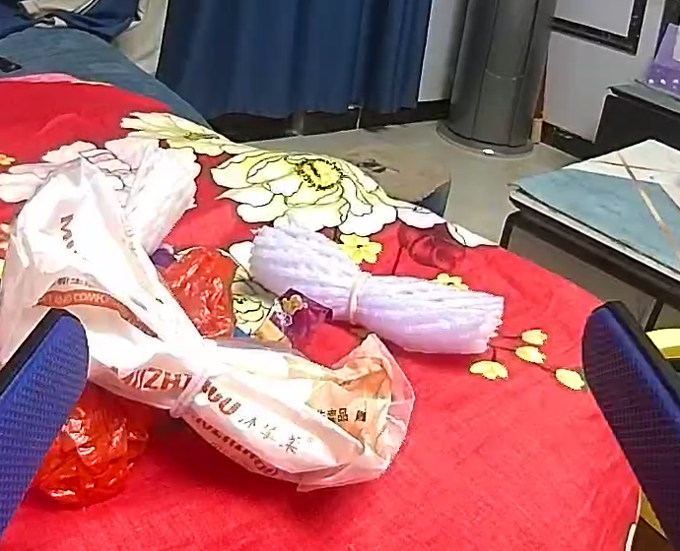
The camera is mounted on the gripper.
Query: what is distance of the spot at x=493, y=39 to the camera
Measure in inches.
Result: 90.2 inches.
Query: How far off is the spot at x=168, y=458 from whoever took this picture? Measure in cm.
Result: 24.8 centimetres.
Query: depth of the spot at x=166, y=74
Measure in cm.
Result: 186.9 centimetres.
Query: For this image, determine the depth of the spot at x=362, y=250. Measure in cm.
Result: 43.2 centimetres.
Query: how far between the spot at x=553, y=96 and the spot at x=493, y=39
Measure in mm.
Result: 472 millimetres.
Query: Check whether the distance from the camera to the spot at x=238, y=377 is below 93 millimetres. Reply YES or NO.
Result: NO.
